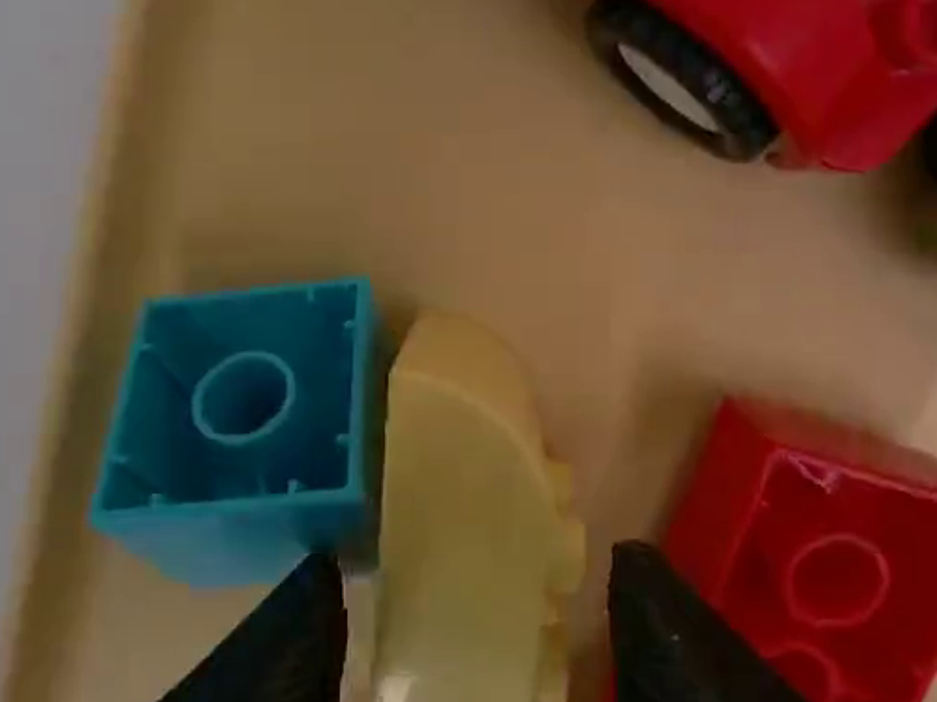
Direction in the image for moving the teal block at (245, 398) to the red block at (836, 560)? Answer up or down.
down
Pretend the robot grabs the teal block at (245, 398) and brings it to the red block at (836, 560). Does the gripper carry it left or right in the frame?
right
